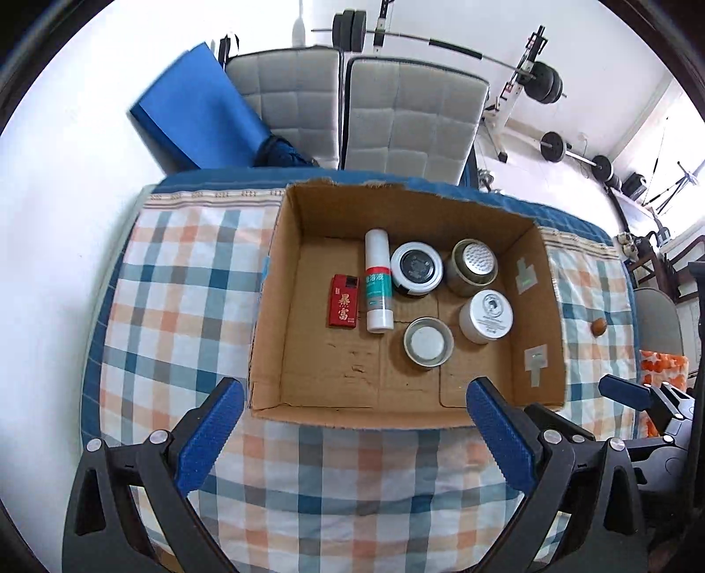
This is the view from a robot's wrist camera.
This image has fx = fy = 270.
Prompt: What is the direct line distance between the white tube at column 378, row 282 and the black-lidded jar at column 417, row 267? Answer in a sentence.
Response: The black-lidded jar at column 417, row 267 lies at a distance from the white tube at column 378, row 282 of about 2.4 inches.

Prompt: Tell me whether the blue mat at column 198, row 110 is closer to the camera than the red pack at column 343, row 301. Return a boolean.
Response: false

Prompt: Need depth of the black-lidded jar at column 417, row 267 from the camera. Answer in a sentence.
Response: In this image, the depth of the black-lidded jar at column 417, row 267 is roughly 13.9 inches.

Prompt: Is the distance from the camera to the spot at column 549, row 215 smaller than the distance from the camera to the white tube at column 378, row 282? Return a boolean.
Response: false

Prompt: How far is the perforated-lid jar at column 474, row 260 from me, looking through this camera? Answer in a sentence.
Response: The perforated-lid jar at column 474, row 260 is at a depth of 12.7 inches.

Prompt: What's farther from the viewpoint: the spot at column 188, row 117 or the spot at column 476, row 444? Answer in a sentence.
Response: As for the spot at column 188, row 117 and the spot at column 476, row 444, the farther away is the spot at column 188, row 117.

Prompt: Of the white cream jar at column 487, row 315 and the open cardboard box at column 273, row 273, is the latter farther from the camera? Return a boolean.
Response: false

